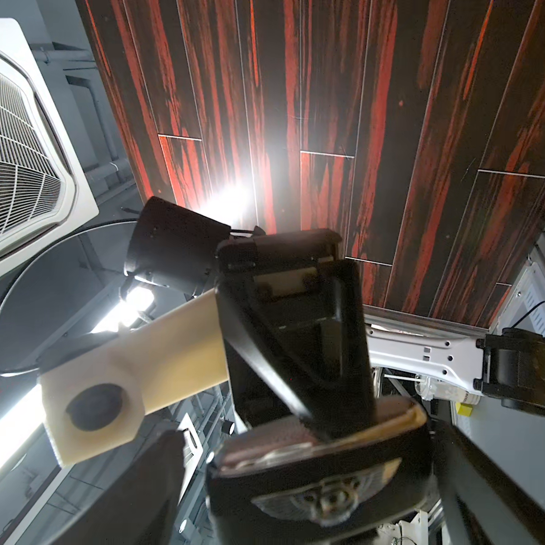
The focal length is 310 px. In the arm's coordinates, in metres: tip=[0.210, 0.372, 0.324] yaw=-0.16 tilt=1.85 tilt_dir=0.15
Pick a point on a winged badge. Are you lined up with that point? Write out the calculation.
Winged badge: pixel (325, 504)
Spot straight below the gripper: (304, 443)
Error right in the picture ≈ -0.014 m (as if seen from straight overhead; perspective puts the point's pixel right of the landing spot)
Error up in the picture ≈ -0.009 m
Picture right, in the arm's axes = (cos(yaw), sin(yaw)) = (cos(-0.16), sin(-0.16)) = (0.987, -0.159)
Picture up, in the arm's axes = (-sin(yaw), cos(yaw)) = (0.159, 0.987)
Move = error right · picture right + error up · picture up = -0.014 · (0.987, -0.159) + (-0.009) · (0.159, 0.987) = (-0.015, -0.007) m
Target = tip + move = (0.210, 0.372) + (-0.015, -0.007) = (0.195, 0.365) m
Length of the move = √((-0.015)² + (-0.007)²) = 0.017 m
Lined up (within 0.02 m)? 0.017 < 0.02, so yes
